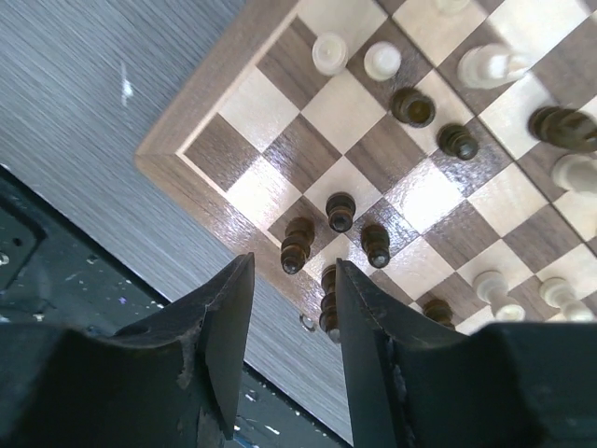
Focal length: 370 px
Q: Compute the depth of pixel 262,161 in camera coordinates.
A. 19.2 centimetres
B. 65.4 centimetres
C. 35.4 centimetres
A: A
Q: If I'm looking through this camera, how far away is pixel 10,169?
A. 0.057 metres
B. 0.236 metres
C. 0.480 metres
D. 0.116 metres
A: B
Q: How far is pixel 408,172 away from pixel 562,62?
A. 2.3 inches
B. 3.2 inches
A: B
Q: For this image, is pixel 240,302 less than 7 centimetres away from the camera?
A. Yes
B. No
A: B
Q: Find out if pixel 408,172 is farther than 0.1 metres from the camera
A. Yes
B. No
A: A
